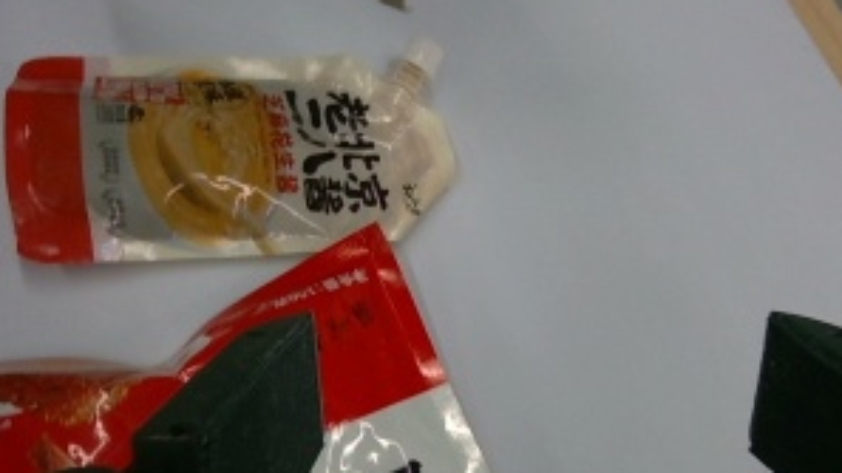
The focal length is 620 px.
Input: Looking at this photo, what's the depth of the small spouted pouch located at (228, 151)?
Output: 22.9 centimetres.
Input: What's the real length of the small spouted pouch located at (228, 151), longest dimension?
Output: 16.1 centimetres.
